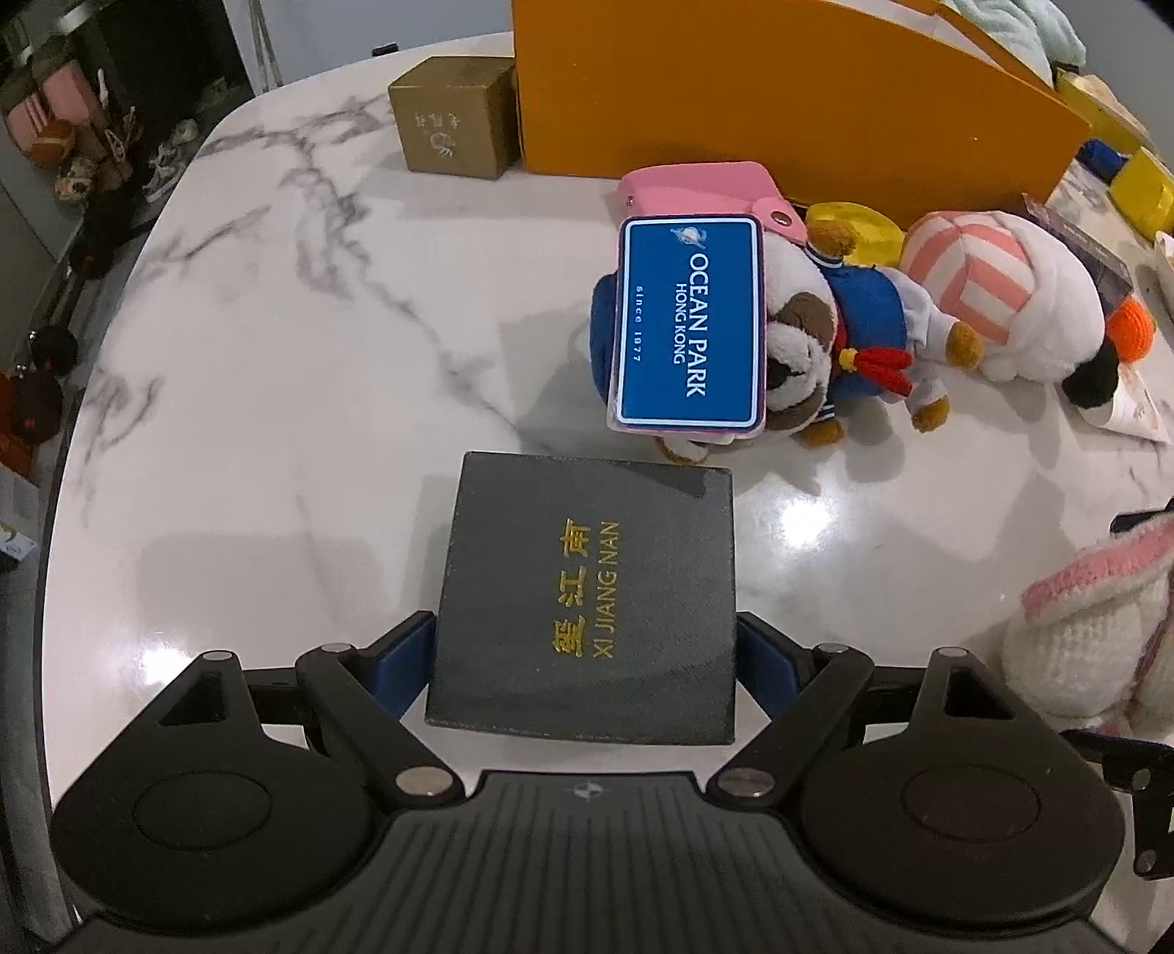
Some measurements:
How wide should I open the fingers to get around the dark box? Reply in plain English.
I'd estimate 71 mm.
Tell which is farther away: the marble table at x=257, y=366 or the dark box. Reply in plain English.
My answer is the marble table.
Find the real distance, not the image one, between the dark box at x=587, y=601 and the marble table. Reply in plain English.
That's roughly 181 mm.
